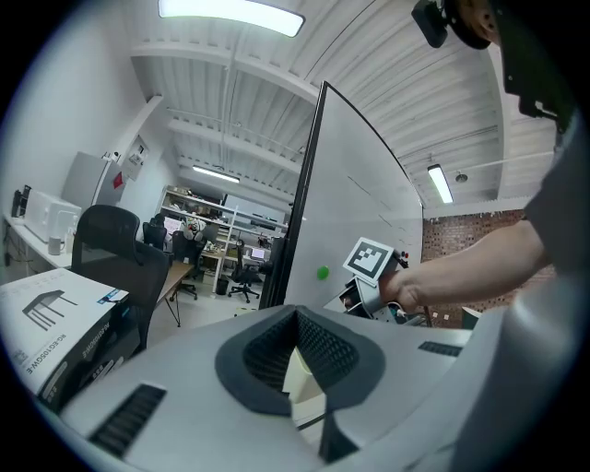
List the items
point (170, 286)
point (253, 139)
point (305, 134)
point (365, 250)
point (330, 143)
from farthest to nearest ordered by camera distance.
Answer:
point (253, 139)
point (305, 134)
point (170, 286)
point (330, 143)
point (365, 250)

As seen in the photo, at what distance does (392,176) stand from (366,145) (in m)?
0.237

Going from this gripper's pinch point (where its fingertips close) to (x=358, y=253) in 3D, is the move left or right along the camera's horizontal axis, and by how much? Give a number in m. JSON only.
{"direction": "right", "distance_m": 0.104}

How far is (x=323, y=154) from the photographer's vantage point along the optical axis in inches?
12.62

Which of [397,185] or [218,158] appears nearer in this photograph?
[397,185]

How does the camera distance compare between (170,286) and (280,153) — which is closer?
(170,286)

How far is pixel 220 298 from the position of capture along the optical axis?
238.3 cm

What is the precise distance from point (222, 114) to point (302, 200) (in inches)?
102.28

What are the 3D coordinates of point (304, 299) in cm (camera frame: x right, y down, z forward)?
(2.0, 13.9, 28.2)

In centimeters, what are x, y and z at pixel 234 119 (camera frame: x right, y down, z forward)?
(-103.6, -197.9, 186.1)

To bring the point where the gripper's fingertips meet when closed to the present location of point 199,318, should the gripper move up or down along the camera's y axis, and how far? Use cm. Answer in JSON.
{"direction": "down", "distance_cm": 114.8}

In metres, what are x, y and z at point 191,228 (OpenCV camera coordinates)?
(-1.530, -0.096, 1.769)

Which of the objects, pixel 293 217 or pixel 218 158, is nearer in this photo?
pixel 293 217

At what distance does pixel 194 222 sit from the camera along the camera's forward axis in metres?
1.832

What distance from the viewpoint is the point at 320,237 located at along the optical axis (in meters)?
0.308

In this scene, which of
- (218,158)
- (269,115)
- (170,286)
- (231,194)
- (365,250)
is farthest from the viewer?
(231,194)

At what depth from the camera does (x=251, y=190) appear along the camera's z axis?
13.248ft

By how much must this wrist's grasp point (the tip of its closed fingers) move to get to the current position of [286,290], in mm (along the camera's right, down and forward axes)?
(-26, 57, 151)

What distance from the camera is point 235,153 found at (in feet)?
9.298

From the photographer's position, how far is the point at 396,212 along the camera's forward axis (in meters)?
0.568

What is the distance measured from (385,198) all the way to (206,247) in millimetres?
3356

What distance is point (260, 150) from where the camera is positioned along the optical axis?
2555 mm

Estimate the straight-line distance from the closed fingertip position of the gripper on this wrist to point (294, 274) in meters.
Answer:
0.163

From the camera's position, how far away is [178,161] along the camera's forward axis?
9.902 feet

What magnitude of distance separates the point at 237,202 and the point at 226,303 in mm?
2800

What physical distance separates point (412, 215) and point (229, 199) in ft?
13.712

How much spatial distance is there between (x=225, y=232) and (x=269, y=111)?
10.190ft
